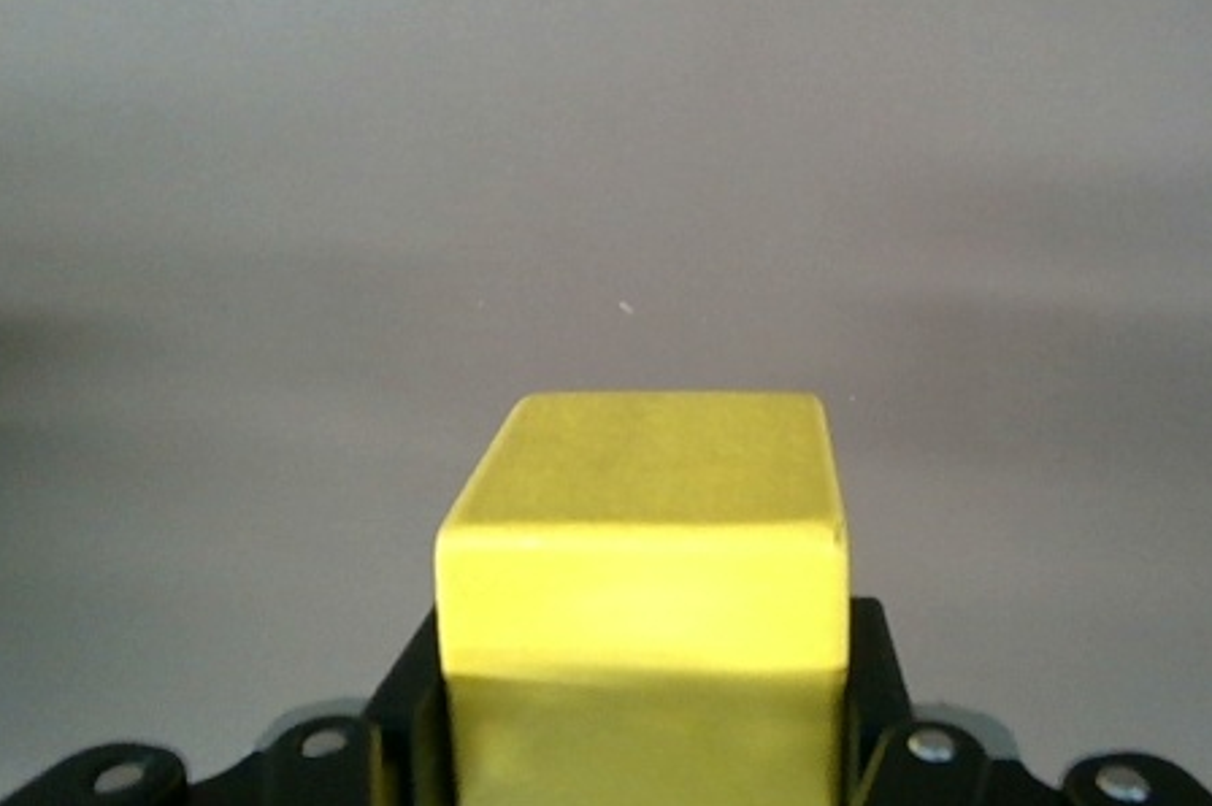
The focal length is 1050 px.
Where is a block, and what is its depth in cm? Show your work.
Location: (639, 553)
Opposite edges: (439, 632), (845, 632)
Apparent size = 845 - 439 = 406 px
Actual size ≈ 4.9 cm
Depth = focal length × actual size / apparent size = 1050 × 4.9 / 406 = 12.7 cm
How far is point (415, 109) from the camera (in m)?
0.42
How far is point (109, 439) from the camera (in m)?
0.46
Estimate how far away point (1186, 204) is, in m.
0.41
